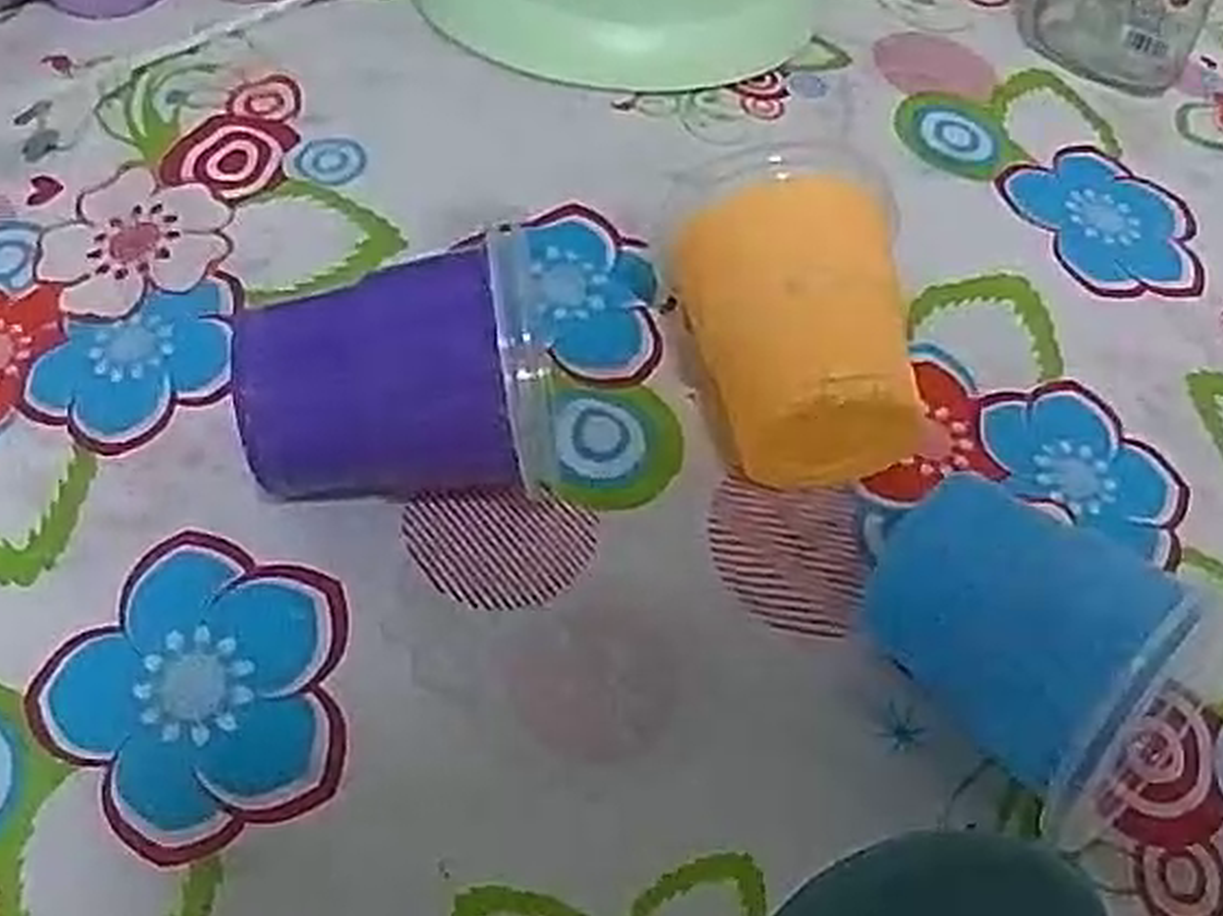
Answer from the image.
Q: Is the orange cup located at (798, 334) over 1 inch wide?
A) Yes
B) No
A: A
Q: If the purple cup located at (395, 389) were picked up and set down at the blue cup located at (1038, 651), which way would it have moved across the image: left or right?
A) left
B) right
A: B
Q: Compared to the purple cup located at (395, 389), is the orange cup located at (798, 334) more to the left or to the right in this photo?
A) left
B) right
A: B
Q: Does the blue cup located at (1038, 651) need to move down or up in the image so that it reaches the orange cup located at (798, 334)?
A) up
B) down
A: A
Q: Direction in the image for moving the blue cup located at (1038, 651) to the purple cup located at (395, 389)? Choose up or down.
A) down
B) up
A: B
